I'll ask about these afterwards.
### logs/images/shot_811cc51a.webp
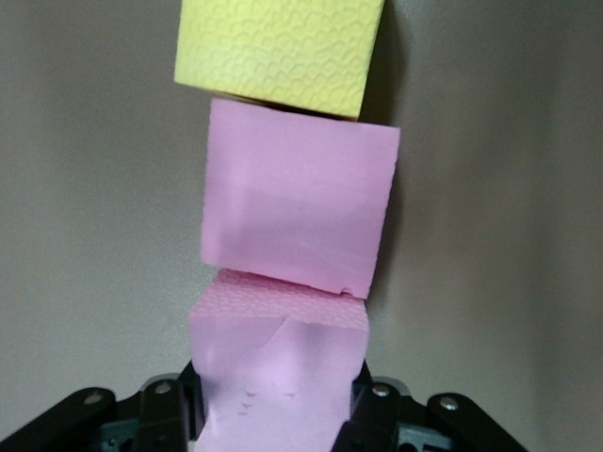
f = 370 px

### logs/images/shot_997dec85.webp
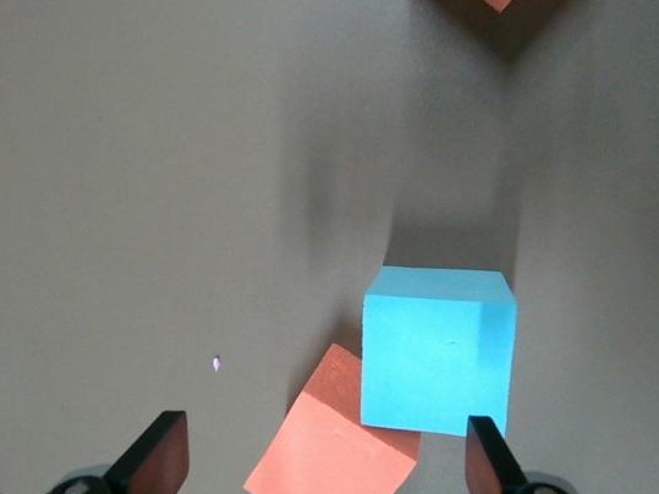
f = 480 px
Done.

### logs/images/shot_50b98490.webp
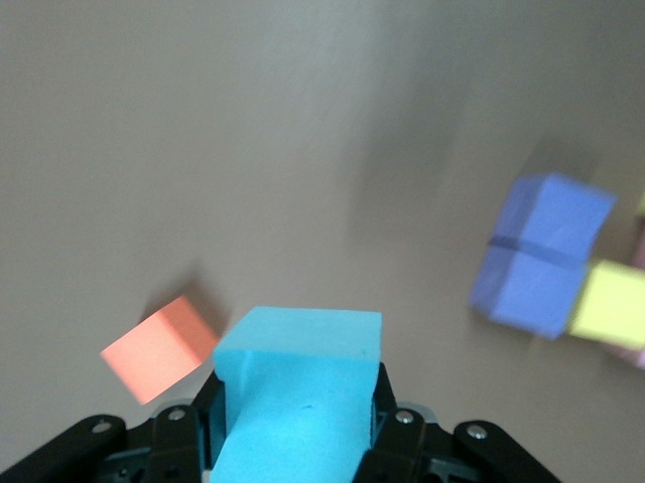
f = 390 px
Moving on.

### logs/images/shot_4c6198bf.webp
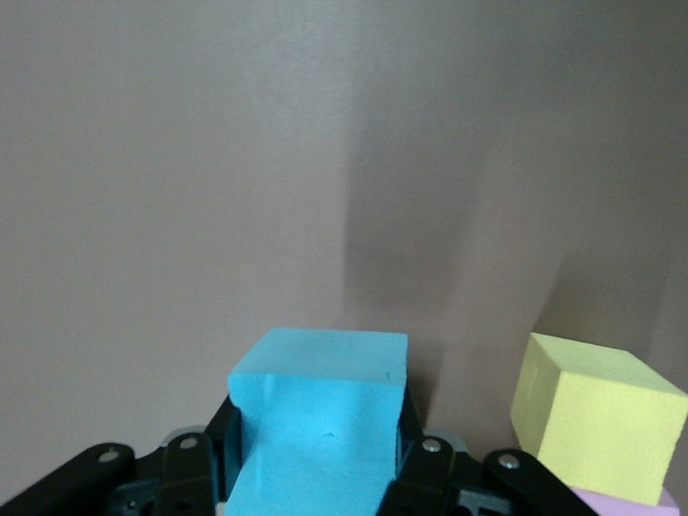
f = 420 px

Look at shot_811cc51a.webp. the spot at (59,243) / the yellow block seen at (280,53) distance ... 16.1 centimeters
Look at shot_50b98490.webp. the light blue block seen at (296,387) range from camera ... 13.3 centimeters
